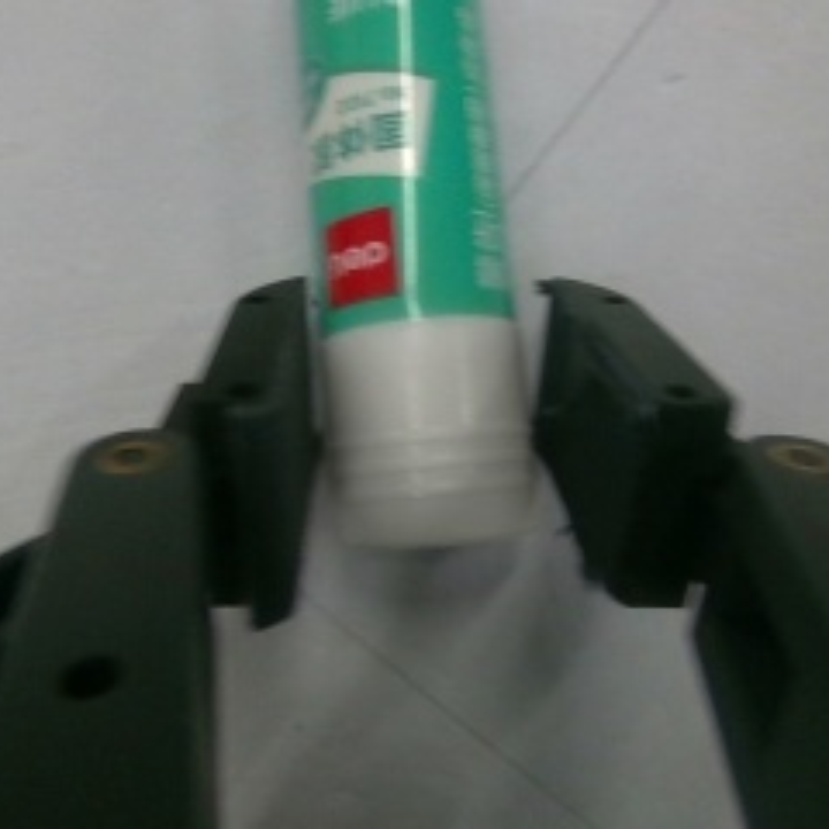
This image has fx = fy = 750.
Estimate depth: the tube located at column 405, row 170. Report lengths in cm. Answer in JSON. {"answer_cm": 8.6}
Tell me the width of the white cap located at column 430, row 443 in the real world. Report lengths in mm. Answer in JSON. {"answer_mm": 23}
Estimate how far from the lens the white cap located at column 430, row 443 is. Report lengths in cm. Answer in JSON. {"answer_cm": 8.5}
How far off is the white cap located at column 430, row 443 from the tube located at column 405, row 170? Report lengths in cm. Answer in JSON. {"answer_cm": 3.2}
